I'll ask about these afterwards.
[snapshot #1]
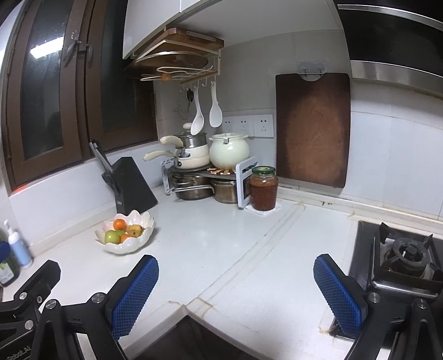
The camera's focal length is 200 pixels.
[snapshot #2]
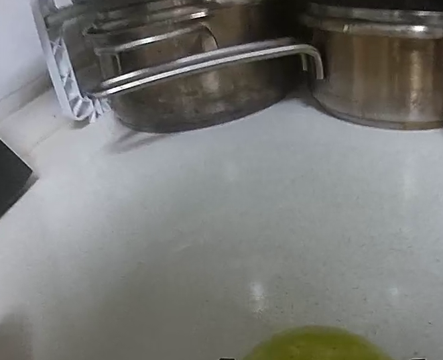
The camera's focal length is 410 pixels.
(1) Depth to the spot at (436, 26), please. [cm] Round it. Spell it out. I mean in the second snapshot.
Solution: twenty-three centimetres
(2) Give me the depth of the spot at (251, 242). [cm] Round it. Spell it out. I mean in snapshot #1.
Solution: fifty-one centimetres
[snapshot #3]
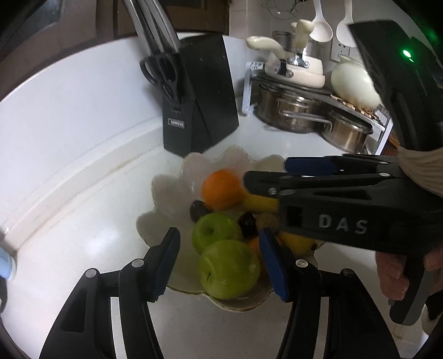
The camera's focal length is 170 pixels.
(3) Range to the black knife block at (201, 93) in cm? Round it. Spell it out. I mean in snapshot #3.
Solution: twenty-four centimetres
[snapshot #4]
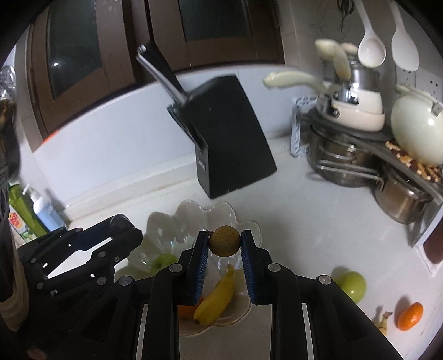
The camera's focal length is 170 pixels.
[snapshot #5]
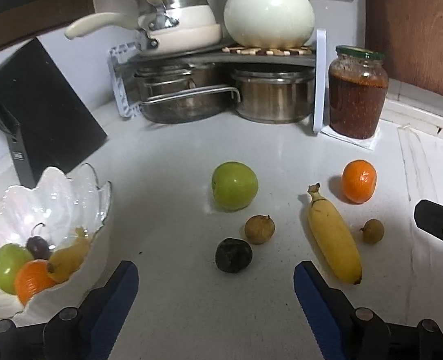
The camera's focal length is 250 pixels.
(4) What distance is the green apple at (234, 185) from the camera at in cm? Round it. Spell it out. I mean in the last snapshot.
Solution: twenty-four centimetres
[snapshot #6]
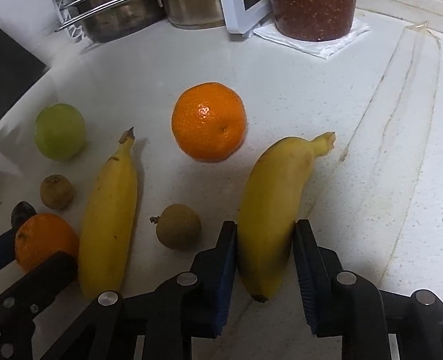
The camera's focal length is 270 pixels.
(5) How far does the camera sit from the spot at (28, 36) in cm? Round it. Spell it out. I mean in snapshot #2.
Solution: forty centimetres
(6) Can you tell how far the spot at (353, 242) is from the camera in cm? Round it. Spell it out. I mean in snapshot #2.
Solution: twenty centimetres
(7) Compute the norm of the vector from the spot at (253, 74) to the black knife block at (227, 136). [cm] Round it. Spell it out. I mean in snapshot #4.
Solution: twenty centimetres
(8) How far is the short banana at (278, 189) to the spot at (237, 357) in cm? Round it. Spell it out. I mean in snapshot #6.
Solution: eight centimetres
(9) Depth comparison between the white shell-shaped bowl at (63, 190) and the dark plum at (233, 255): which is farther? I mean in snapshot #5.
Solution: the white shell-shaped bowl
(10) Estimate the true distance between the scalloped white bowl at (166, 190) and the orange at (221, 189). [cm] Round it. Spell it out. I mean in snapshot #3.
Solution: seven centimetres
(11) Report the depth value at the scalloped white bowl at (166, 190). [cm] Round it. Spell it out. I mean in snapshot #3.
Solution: nineteen centimetres
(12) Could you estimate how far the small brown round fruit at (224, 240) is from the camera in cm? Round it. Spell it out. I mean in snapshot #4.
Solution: eleven centimetres
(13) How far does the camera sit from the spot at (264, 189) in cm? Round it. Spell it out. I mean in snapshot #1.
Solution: sixty-four centimetres
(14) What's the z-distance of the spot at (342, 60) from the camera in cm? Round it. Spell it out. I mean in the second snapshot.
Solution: twenty-eight centimetres
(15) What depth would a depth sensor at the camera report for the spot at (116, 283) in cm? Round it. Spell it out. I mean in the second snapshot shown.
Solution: twenty-two centimetres
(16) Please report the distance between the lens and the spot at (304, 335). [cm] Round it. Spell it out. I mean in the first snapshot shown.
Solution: twenty-two centimetres
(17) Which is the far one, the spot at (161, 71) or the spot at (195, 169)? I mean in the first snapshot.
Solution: the spot at (195, 169)
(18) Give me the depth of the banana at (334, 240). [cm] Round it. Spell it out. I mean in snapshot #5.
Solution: nineteen centimetres
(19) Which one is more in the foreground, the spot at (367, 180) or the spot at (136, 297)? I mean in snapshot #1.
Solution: the spot at (136, 297)
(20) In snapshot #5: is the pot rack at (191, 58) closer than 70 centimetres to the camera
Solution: yes
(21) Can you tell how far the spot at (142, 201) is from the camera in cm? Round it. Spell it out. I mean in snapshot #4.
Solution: thirty-nine centimetres
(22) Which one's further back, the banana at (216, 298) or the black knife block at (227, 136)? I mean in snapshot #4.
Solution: the black knife block
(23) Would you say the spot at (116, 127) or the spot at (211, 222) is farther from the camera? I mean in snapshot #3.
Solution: the spot at (116, 127)
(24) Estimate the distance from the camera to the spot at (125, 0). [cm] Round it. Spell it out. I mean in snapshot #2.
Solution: thirty centimetres
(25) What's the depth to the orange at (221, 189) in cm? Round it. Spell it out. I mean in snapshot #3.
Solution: seventeen centimetres
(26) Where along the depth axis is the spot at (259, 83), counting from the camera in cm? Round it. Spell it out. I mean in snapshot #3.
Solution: forty centimetres
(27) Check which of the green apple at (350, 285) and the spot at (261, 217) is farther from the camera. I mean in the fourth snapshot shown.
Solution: the spot at (261, 217)
